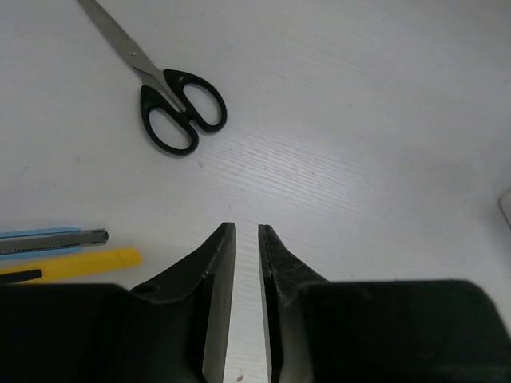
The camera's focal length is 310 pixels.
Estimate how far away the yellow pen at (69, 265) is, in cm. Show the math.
Physical span ≈ 1.4 cm
Edges: (68, 256), (71, 276)
Apparent span = sqrt((71 - 68)^2 + (276 - 256)^2) = 20 px
Distance from the camera = focal length * physical span / apparent span = 310 * 1.4 / 20 = 21.7 cm
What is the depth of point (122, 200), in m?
0.231
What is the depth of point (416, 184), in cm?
29.8
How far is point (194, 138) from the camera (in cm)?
24.1
